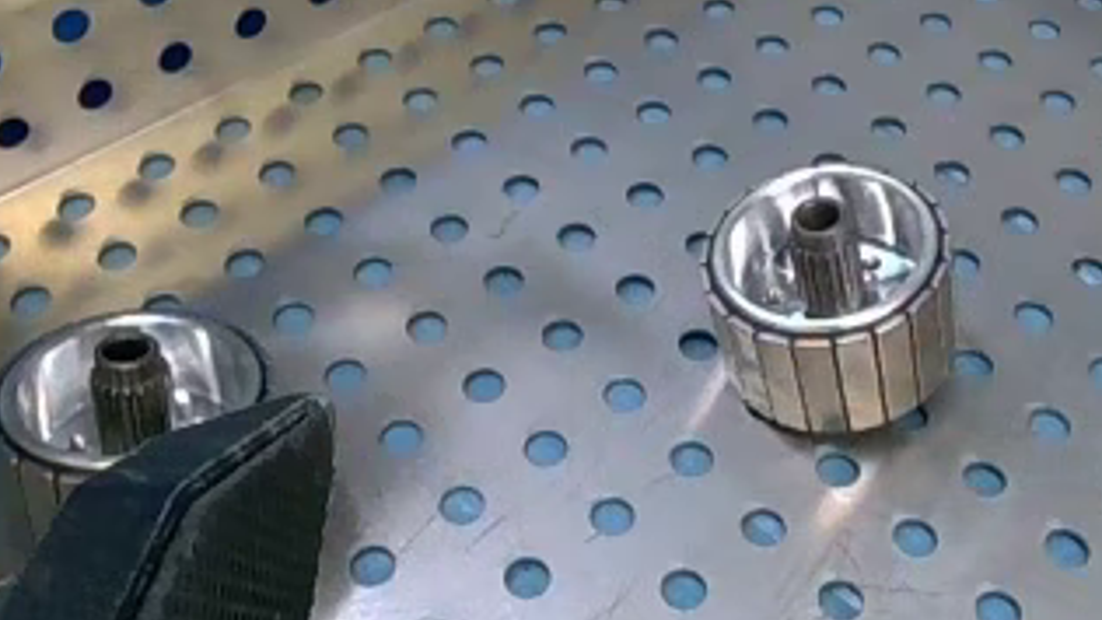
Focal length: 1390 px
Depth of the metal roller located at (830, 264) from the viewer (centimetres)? approximately 19.1cm
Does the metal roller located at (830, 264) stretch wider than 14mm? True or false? true
